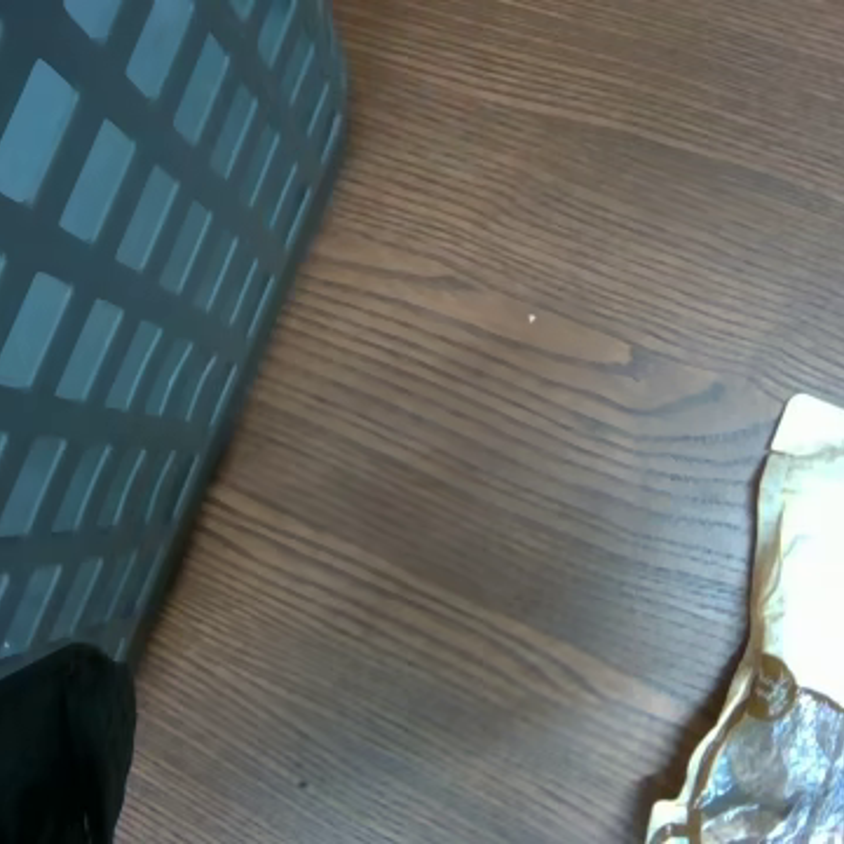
1. Which way is the grey lattice basket near <31, 167> from the fingertips, left or right, and how far, in centimetres?
left 8.9 cm
2. What advance is still needed to bring the fingertips level with the grey lattice basket near <31, 167>, in centimetres?
8.6 cm
3. In image space from the wrist cam, does the gripper go up or down toward the grey lattice basket near <31, 167>?
up
